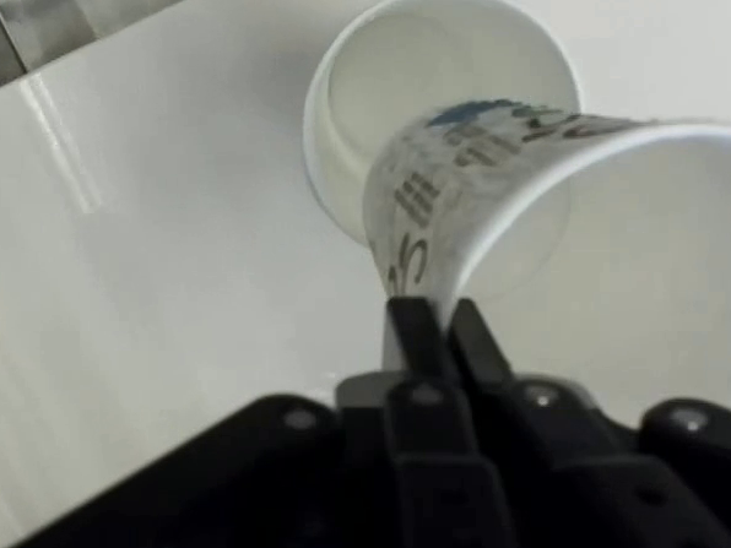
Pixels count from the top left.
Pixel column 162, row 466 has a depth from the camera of 11 centimetres.
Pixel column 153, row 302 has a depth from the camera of 42 centimetres.
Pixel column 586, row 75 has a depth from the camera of 40 centimetres.
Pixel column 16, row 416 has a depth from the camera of 43 centimetres.
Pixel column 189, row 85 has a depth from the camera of 39 centimetres.
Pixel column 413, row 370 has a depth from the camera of 14 centimetres.
